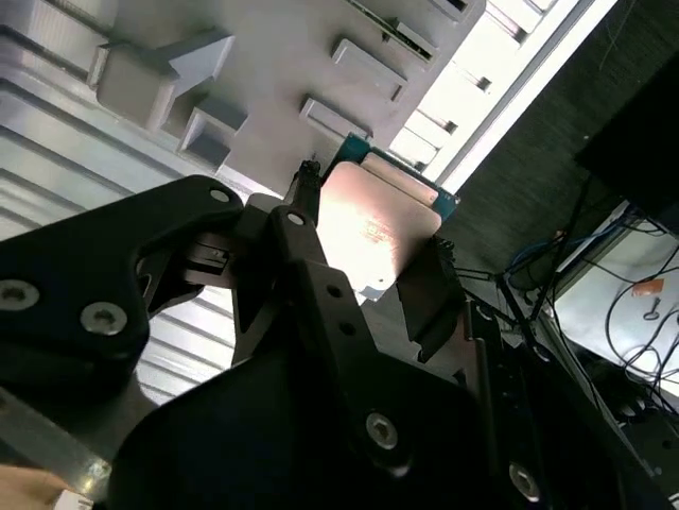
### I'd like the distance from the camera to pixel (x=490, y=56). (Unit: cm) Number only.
31.1

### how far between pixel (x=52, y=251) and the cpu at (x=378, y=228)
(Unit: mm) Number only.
97

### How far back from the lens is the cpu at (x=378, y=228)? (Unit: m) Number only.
0.144

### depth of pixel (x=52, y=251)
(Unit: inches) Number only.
2.7

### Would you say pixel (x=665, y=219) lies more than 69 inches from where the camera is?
no

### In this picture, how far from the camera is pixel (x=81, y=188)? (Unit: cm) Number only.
37.4

